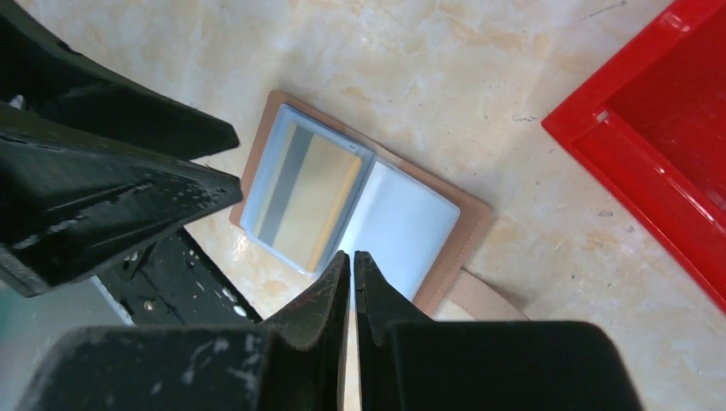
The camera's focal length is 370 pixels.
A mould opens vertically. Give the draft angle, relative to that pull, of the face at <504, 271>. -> About 90 deg.
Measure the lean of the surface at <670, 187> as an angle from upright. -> About 52 deg.
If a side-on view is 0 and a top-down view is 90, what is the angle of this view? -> About 65 deg.
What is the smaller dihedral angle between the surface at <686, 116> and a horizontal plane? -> About 3 deg.
